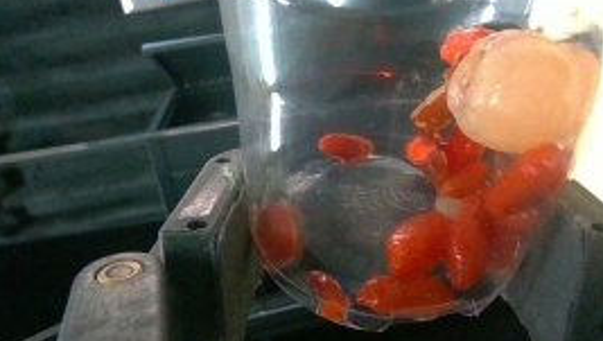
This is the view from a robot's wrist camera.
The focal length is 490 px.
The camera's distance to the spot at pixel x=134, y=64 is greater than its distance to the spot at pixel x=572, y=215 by 1867 mm.
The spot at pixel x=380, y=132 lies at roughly 72 mm from the camera.
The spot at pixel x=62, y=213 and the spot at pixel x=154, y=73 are 782 mm apart.
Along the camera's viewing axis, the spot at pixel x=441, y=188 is 73 mm out.
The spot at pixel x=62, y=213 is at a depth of 2207 mm.
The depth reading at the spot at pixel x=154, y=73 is 1951 mm.
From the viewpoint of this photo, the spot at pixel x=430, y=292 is 77 mm away.
